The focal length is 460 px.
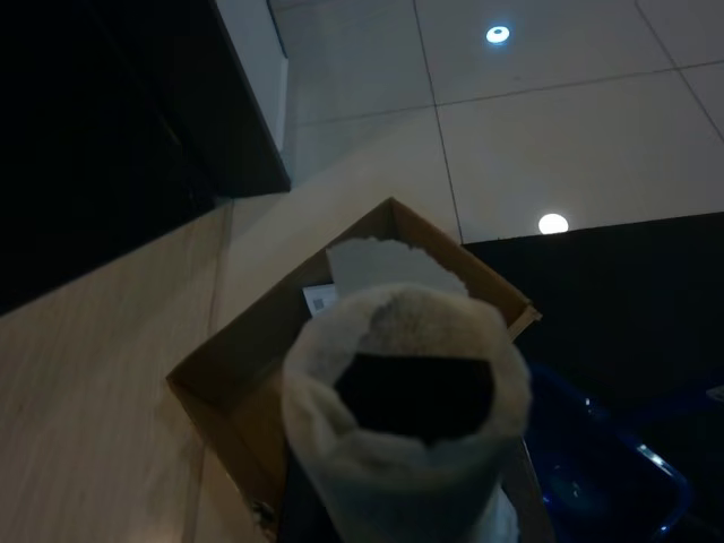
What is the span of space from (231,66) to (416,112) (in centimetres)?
42.3

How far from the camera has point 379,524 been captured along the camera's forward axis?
7.8 cm

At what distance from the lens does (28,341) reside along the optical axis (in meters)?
0.835

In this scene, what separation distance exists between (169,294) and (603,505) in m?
0.757

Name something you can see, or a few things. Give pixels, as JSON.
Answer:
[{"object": "wrapped handle", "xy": [407, 419]}]

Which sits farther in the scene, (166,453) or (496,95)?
(496,95)

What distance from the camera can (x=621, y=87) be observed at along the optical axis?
910mm

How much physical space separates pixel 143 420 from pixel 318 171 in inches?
21.81

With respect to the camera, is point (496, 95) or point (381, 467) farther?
point (496, 95)

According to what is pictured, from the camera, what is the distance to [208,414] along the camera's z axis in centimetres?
61.7

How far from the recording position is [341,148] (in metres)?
0.950

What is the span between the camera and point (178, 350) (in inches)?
30.46

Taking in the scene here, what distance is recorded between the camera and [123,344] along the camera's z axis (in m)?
0.798

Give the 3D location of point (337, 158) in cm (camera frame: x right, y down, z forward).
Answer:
(-5.2, -23.5, 93.8)

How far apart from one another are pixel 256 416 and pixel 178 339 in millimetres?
225

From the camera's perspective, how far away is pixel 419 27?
1.113m

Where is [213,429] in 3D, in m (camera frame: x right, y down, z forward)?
(-0.191, 0.201, 0.579)
